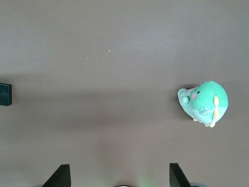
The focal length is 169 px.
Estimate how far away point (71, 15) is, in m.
0.571
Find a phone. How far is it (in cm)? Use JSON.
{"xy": [0, 93], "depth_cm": 62.8}
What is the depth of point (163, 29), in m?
0.576
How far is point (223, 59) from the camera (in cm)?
59.6
